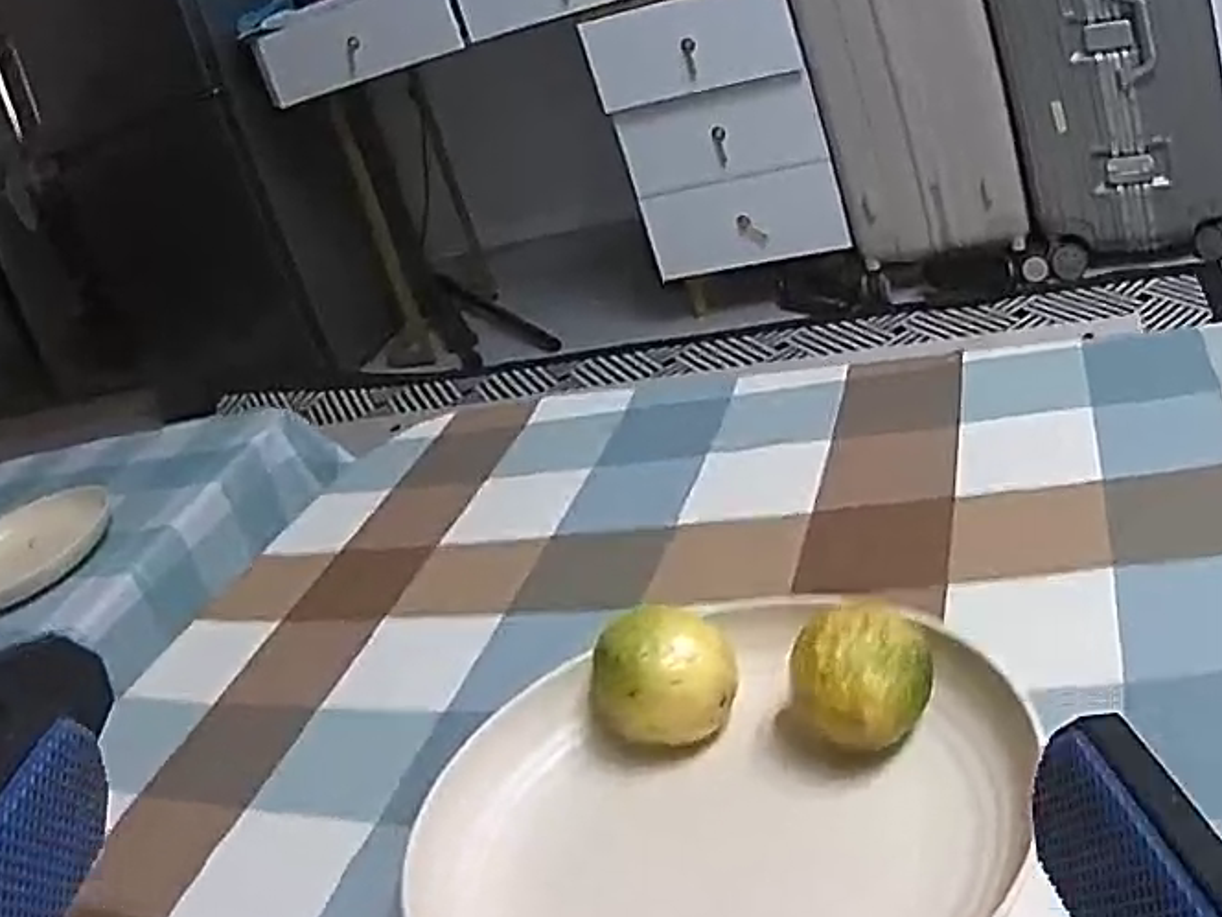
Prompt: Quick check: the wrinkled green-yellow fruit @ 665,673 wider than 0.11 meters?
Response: no

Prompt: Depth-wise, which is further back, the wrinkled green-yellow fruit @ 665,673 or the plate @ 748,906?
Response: wrinkled green-yellow fruit

